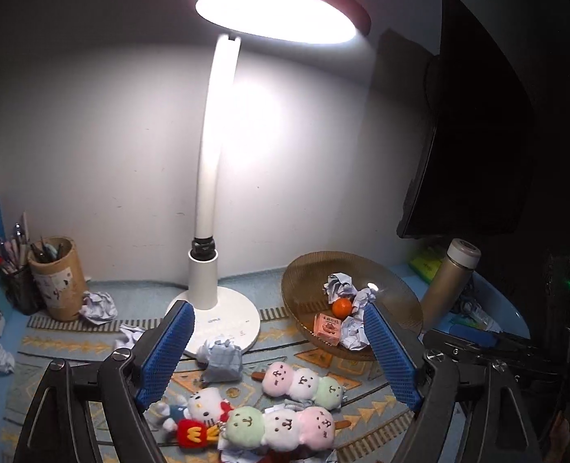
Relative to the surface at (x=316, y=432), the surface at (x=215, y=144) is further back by 9.5 centimetres.
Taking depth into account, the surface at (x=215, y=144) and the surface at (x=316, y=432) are 33.7 centimetres apart.
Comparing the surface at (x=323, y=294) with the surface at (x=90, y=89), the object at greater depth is the surface at (x=323, y=294).
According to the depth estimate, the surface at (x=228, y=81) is 24.5 centimetres from the camera.
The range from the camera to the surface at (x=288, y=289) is 43.7 centimetres.
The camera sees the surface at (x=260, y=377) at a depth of 30.8 centimetres.
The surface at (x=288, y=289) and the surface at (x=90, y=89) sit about 46.9 centimetres from each other.
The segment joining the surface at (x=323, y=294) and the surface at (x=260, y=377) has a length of 24.0 centimetres.
